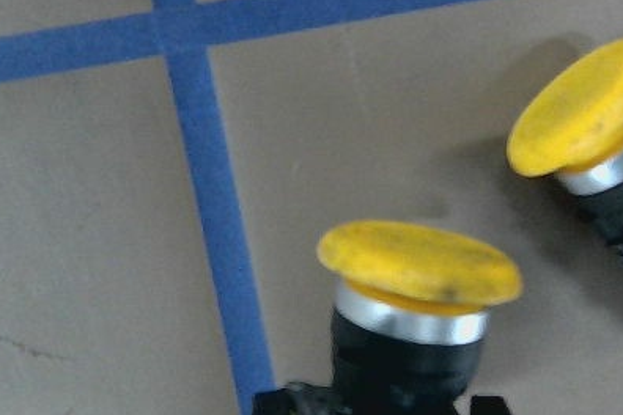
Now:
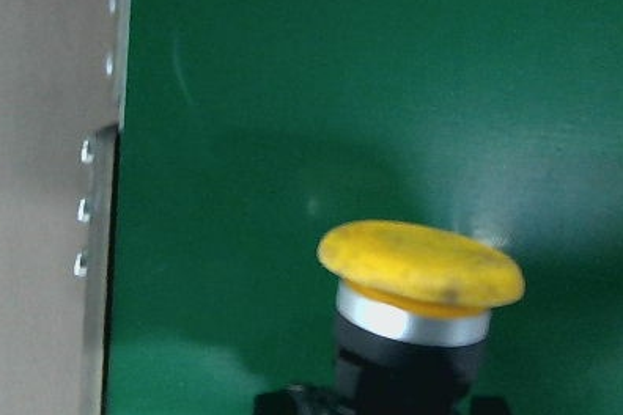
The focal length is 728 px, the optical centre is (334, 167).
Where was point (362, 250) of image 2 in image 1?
moved
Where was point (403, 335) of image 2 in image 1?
moved
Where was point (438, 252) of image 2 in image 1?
moved
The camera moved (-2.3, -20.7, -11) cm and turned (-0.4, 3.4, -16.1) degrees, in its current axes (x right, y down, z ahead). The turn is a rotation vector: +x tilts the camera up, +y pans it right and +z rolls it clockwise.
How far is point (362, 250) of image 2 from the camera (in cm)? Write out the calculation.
Same point in image 1: it moved, so can't triangulate
Depth by eye ≈ 14.6 cm
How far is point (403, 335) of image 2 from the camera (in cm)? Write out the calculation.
Same point in image 1: it moved, so can't triangulate
Depth by eye ≈ 14.2 cm
